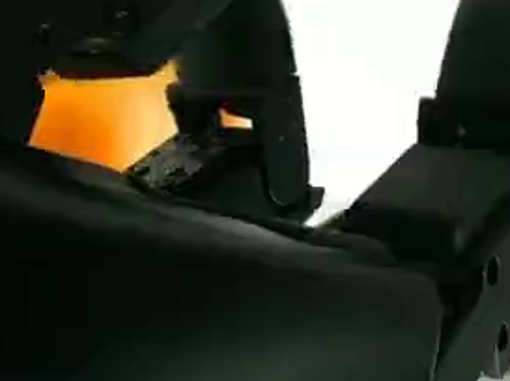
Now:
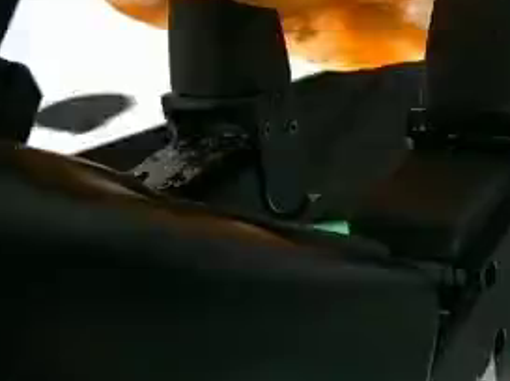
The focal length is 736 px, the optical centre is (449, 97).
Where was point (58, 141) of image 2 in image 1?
hidden
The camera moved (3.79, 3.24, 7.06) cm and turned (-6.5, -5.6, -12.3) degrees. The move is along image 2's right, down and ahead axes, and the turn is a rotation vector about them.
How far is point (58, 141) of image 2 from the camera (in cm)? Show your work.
Match in image 1: hidden, so can't triangulate
Depth ~ 49.3 cm
